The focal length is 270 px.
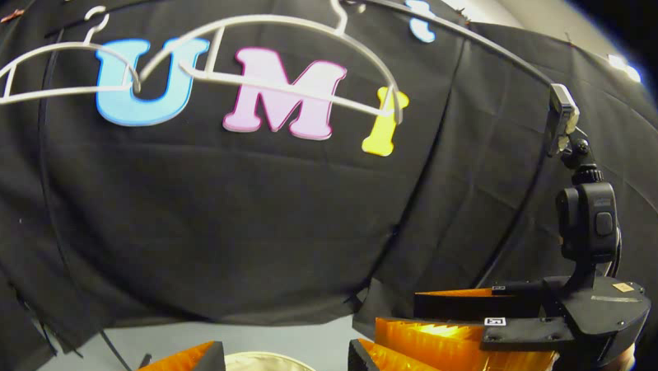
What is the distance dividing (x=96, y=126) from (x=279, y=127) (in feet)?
1.84

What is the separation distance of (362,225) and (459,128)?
0.66 metres

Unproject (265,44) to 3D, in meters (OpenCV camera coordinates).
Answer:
(-0.166, -0.492, 0.679)

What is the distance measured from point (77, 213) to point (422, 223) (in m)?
1.35

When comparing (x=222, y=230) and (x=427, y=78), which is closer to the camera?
(x=222, y=230)

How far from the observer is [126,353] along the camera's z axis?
2.088ft

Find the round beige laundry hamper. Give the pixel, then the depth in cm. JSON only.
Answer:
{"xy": [287, 367], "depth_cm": 51.2}

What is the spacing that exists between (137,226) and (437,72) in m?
1.28

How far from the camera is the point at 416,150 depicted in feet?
3.55

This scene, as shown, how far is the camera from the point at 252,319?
3.304 feet

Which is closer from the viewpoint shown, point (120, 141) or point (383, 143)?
point (120, 141)

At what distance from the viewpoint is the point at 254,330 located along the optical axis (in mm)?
990

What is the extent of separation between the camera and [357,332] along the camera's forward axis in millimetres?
1093

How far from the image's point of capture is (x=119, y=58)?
481 mm

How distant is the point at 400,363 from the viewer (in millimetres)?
102

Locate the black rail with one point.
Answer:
(468, 32)

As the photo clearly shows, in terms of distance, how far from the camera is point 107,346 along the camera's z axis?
0.62 metres

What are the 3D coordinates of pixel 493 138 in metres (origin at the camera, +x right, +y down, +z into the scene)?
(0.660, -0.234, 0.891)
